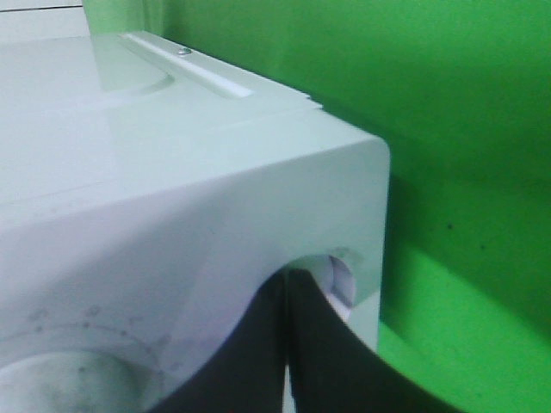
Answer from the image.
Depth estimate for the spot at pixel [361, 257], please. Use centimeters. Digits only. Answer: 12.2
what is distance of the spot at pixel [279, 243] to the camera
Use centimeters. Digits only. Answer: 10.6
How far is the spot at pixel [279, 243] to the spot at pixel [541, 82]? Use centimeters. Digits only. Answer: 6.6
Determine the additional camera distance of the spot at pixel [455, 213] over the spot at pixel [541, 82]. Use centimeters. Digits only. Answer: 2.7
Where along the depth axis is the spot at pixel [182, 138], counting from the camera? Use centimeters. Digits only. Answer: 11.5
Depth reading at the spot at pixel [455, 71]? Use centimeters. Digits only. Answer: 10.6
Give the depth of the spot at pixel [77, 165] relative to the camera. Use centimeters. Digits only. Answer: 9.9
